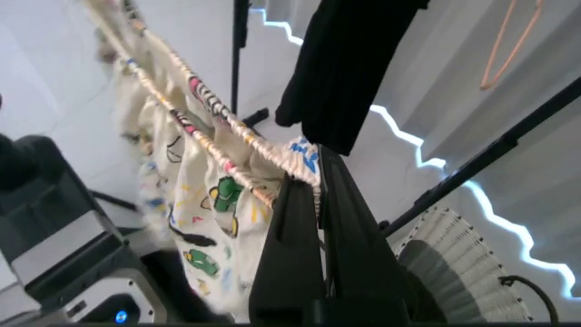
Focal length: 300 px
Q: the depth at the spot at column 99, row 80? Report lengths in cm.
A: Looks like 132.8 cm.
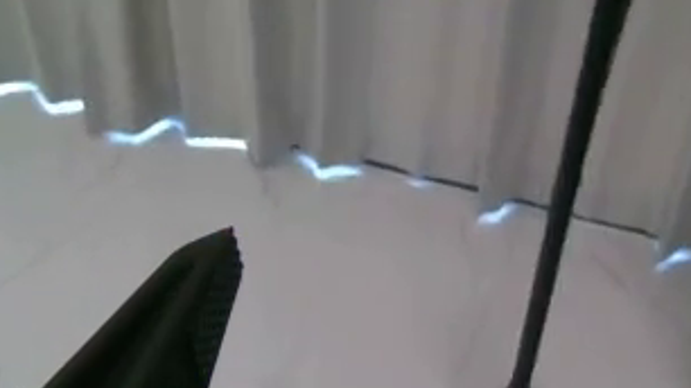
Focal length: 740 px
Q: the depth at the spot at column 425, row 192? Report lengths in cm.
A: Looks like 166.5 cm.
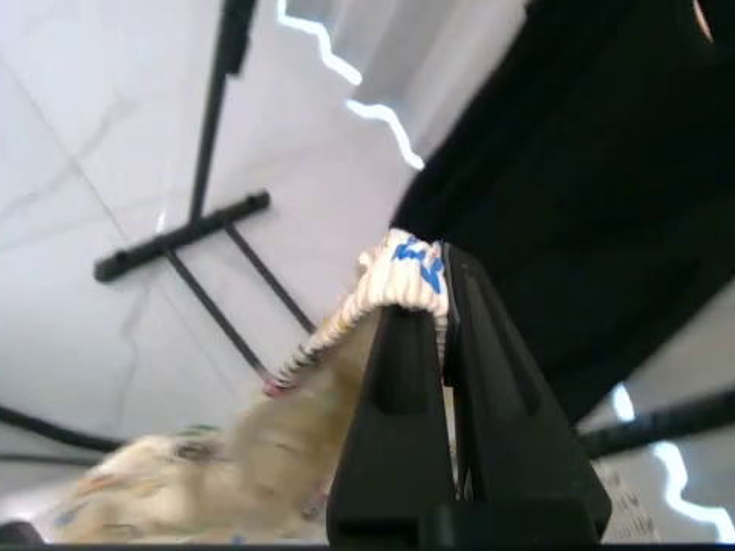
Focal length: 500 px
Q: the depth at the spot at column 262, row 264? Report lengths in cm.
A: Looks like 113.0 cm.
